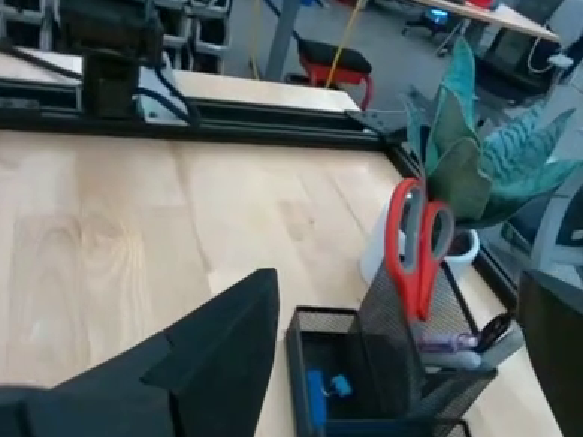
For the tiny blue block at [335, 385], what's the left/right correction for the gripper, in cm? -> 2.1 cm to the left
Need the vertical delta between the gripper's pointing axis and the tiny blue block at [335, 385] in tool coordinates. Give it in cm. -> 19.6 cm down
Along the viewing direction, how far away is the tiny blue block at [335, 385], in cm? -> about 35.9 cm
